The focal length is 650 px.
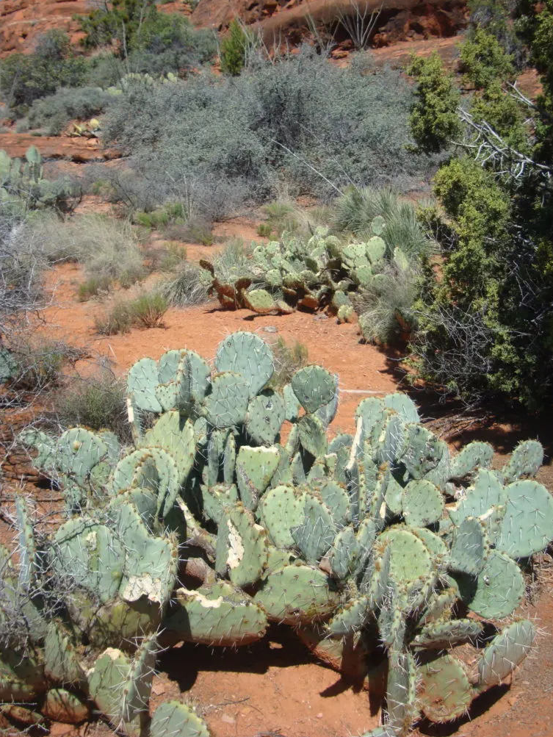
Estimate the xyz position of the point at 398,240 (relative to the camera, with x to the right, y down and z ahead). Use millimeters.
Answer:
(1495, -1568, 7992)

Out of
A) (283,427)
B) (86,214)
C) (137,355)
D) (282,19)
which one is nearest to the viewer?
(283,427)

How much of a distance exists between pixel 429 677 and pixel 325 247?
6024 millimetres

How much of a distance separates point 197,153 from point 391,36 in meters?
14.9

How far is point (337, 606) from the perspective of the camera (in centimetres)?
275

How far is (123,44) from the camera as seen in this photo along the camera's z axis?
30.0 metres

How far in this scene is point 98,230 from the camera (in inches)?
394

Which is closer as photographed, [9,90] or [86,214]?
[86,214]

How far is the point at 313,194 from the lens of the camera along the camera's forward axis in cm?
1237

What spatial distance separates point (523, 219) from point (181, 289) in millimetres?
4348

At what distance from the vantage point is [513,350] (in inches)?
191

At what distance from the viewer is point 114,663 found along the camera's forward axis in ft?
7.75

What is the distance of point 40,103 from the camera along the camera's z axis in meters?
25.4

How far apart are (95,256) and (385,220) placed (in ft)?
13.3

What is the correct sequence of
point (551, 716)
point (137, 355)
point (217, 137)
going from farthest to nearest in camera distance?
point (217, 137), point (137, 355), point (551, 716)

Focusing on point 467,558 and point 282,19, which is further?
point 282,19

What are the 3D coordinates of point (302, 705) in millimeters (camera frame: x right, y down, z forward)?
(109, 1391, 2697)

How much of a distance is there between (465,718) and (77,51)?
131ft

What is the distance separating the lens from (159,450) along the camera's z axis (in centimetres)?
288

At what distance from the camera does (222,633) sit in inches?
104

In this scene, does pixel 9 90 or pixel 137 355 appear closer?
pixel 137 355

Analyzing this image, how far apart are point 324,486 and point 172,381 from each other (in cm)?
92

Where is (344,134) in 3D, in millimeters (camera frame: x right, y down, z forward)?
(1380, -4772, 13304)
